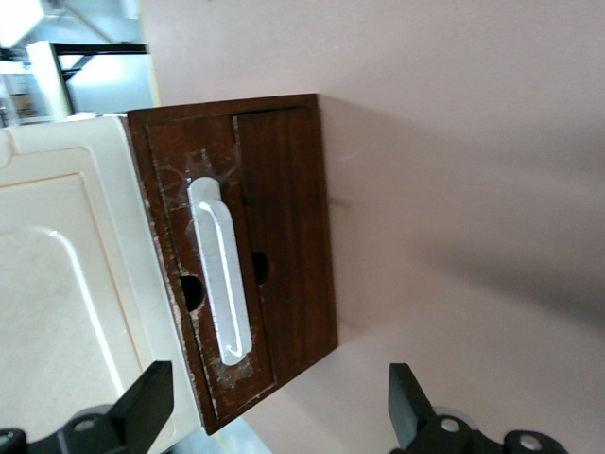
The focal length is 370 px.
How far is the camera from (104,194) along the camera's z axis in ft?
0.989

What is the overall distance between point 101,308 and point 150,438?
23.2cm

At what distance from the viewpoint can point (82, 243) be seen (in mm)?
300

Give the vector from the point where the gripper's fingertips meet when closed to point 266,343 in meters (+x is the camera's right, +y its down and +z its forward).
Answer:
(-0.035, 0.082, 0.279)

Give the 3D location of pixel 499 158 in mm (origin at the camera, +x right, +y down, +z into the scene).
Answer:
(151, -58, 284)

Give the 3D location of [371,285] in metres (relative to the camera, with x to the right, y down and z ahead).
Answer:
(0.080, 0.063, 0.441)

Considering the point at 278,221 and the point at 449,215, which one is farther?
the point at 278,221

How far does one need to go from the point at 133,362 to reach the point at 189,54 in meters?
0.489

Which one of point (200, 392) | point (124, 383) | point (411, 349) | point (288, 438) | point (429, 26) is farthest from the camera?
point (288, 438)

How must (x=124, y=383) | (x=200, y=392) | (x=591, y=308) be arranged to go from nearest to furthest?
1. (x=591, y=308)
2. (x=124, y=383)
3. (x=200, y=392)

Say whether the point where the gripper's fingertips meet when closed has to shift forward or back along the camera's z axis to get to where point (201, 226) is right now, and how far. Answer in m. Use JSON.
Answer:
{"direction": "forward", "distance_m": 0.184}

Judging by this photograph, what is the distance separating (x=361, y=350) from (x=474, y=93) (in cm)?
34.8

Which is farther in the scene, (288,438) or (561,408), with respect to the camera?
(288,438)

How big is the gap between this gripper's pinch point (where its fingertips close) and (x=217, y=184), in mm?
224

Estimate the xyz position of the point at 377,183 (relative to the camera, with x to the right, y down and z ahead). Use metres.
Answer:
(0.076, -0.052, 0.385)

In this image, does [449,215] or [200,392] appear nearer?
[449,215]

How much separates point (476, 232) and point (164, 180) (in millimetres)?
277

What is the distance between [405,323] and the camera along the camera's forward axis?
1.371 ft

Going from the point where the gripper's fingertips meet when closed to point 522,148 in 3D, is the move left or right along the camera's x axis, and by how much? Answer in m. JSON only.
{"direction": "right", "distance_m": 0.173}

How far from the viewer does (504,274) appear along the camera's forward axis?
31.1 cm

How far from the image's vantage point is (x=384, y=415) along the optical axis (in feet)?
1.656

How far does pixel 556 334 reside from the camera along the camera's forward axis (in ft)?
0.963

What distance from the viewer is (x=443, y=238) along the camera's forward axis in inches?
13.59

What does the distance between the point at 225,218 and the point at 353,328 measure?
25.6cm

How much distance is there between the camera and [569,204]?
0.847 ft

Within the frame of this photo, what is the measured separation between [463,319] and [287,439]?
0.612 meters

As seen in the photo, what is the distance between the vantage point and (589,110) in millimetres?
234
